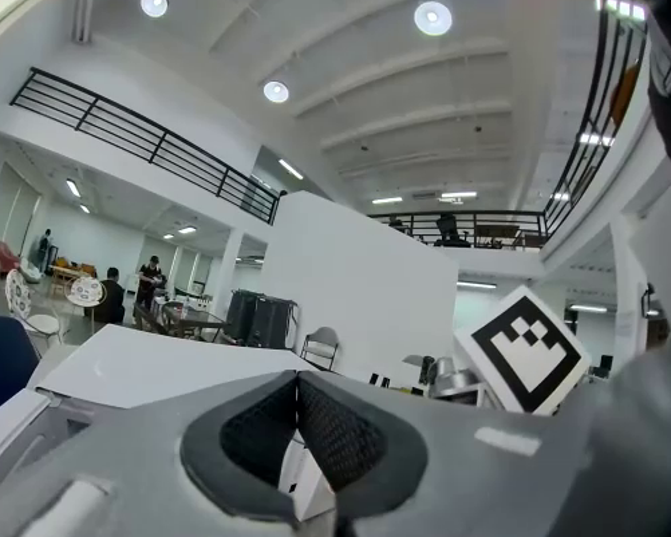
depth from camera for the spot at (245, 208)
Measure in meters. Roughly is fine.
4.1

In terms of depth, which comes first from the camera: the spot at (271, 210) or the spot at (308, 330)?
spot at (308, 330)

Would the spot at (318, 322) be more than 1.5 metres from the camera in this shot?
yep

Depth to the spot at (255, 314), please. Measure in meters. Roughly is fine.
3.2

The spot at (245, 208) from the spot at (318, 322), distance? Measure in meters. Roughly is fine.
2.9

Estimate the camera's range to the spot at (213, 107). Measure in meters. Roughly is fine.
3.1

